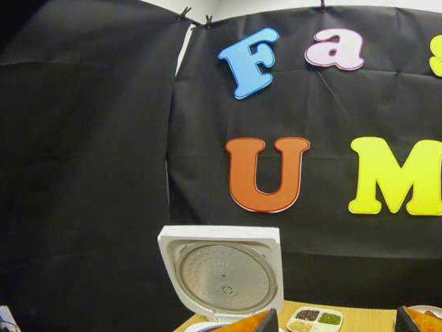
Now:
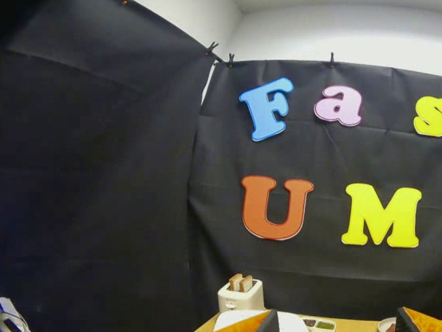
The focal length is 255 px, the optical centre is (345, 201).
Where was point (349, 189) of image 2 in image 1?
[355, 144]
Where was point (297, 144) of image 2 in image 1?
[287, 96]
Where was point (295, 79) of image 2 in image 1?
[281, 28]
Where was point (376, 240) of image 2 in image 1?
[393, 207]
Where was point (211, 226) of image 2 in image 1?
[195, 202]
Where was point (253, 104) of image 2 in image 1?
[234, 60]
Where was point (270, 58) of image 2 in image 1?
[252, 13]
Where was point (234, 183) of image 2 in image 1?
[218, 150]
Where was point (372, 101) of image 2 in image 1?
[376, 42]
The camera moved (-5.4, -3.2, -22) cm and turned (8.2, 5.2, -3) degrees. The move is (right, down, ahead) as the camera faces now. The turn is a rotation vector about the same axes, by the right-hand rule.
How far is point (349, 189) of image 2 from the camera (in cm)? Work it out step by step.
In image 1: (355, 144)
Lens distortion: too large to triangulate
Estimated depth ≈ 110.0 cm
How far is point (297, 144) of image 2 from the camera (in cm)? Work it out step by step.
In image 1: (287, 96)
Lens distortion: too large to triangulate
Estimated depth ≈ 109.8 cm
